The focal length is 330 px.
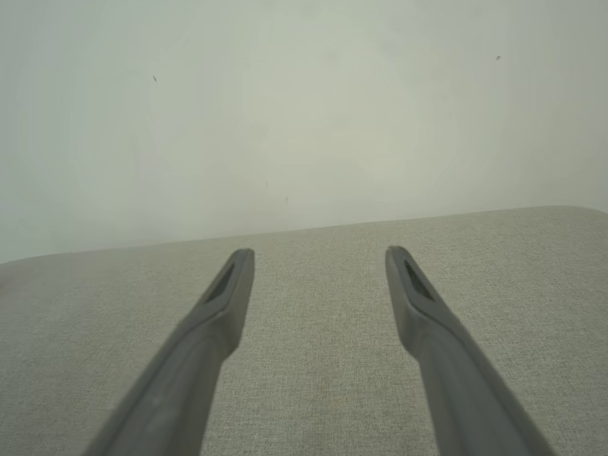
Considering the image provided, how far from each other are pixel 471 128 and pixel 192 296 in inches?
19.68

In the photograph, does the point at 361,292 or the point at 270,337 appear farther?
the point at 361,292

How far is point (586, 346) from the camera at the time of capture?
0.707 ft

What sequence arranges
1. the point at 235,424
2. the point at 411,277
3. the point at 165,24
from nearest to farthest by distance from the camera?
the point at 411,277 < the point at 235,424 < the point at 165,24

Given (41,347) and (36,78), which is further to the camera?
(36,78)

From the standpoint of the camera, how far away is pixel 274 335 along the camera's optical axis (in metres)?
0.281

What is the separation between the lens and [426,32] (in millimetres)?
502

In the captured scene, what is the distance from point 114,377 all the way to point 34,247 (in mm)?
674

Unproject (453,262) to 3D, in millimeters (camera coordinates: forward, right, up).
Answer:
(334, 159, -37)

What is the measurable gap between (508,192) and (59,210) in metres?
0.892

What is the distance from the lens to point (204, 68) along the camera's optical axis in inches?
22.51

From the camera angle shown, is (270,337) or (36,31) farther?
(36,31)

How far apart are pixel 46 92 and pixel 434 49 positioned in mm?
678

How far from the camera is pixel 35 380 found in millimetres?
285

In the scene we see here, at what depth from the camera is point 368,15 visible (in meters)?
0.507

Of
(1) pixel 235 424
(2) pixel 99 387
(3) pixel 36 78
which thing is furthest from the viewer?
(3) pixel 36 78

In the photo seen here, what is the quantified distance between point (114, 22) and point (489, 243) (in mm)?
662

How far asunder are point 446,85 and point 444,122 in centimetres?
5.5

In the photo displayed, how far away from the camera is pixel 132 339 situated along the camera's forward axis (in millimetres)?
310

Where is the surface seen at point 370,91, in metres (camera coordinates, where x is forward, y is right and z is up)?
(0.544, 0.111, 0.224)

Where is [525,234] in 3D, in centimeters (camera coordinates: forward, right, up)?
(36.7, 26.4, -0.7)

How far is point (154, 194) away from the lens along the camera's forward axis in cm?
67.3

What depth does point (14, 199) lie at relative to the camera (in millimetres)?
727
